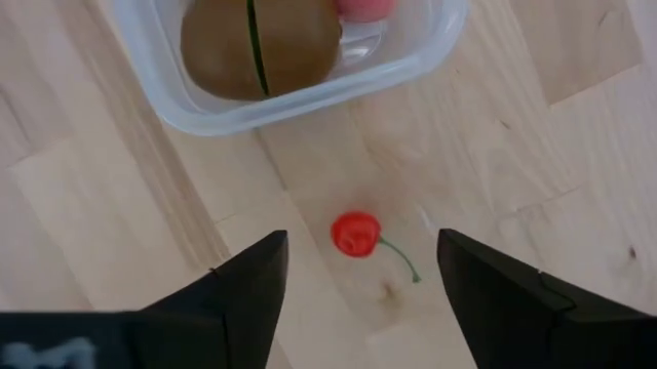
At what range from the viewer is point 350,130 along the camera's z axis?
0.175 m

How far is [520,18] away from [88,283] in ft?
0.917

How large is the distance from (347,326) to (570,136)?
15.7 centimetres

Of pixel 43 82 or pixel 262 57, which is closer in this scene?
pixel 262 57

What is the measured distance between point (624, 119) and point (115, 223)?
0.279 m

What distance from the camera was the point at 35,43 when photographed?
0.178 meters

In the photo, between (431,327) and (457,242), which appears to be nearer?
(457,242)

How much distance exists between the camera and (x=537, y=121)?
0.169 m

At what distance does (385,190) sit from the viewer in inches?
7.03

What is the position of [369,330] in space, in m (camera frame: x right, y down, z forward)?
(0.023, 0.083, 0.191)

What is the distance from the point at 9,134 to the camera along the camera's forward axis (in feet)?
0.613

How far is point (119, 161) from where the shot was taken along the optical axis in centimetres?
18.5

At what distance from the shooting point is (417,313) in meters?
0.188

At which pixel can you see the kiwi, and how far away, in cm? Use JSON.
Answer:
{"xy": [260, 46], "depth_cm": 13.0}

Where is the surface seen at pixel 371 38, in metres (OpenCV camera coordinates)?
(0.021, -0.075, 0.168)

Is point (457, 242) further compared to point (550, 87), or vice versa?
point (550, 87)

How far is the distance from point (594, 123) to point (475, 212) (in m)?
0.074

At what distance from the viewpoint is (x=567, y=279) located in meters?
0.180
